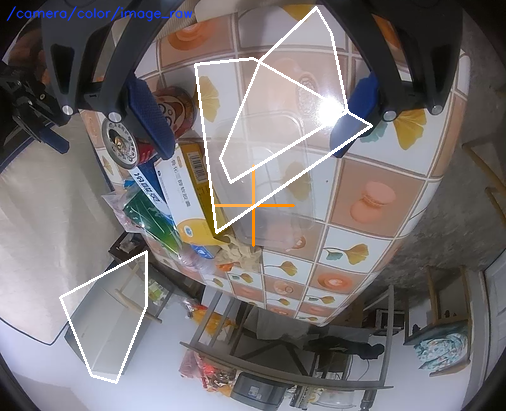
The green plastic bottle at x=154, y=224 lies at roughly 29.6 cm from the camera.
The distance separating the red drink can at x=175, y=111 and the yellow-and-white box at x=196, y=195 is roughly 9.5 cm.
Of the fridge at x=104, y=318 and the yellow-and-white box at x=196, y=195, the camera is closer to the yellow-and-white box.
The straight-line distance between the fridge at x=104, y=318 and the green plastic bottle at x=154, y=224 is 194.3 cm.
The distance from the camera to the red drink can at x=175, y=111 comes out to 16.5 cm.
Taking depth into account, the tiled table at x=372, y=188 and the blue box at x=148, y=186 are 28.0 cm apart.
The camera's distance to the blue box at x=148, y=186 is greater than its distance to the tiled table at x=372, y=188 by 7.2 cm.
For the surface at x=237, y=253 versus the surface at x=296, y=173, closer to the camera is the surface at x=296, y=173.
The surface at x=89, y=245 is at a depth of 129.6 cm.
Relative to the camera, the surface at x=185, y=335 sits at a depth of 182.2 cm.
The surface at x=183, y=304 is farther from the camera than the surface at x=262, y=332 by 51.8 cm.
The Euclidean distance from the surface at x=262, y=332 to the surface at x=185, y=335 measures 112.4 cm.
